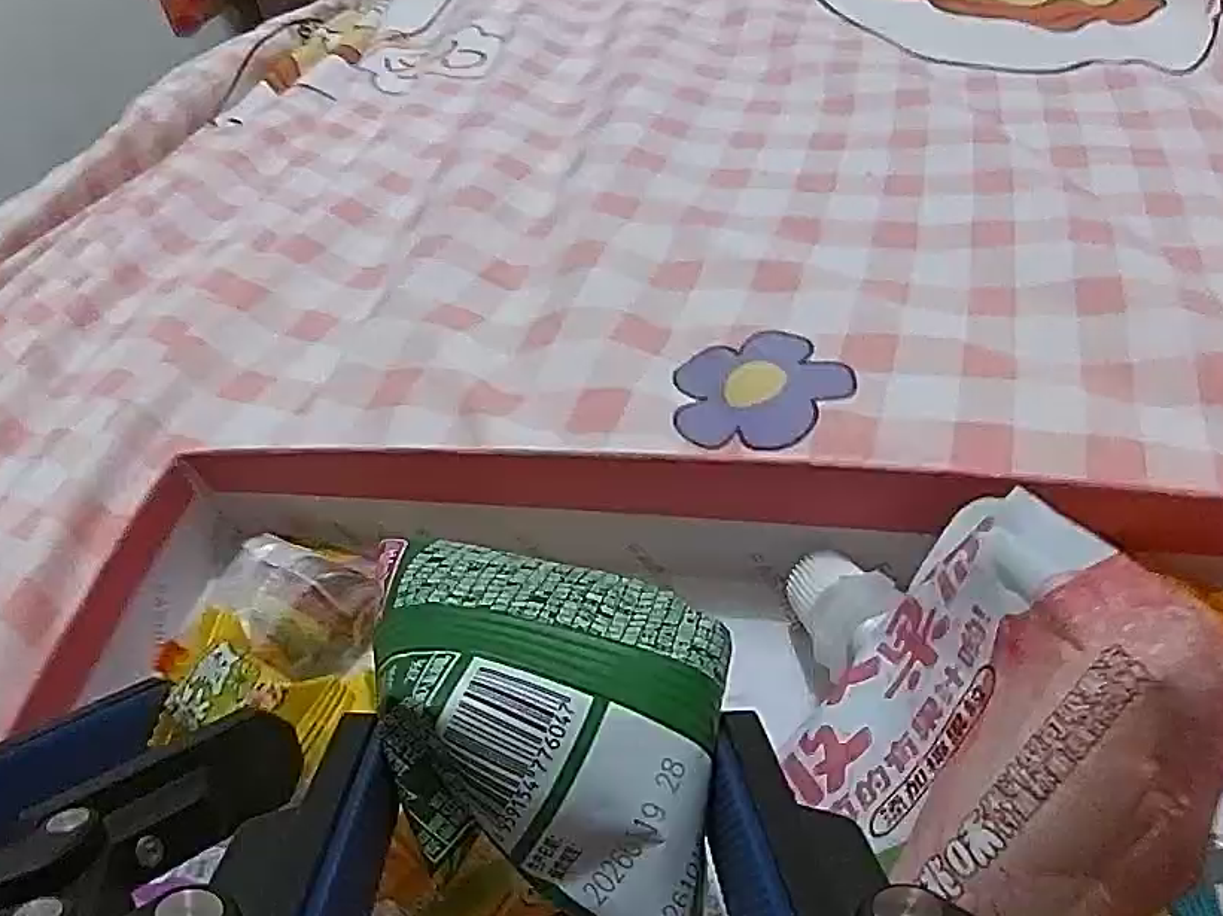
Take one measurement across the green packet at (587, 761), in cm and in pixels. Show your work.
Real size ≈ 4.0 cm
Opposite edges: (387, 742), (710, 773)
Apparent size = √((710 - 387)² + (773 - 742)²) = 324 px
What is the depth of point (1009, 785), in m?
0.093
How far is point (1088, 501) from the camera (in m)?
0.148
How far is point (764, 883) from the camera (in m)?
0.083
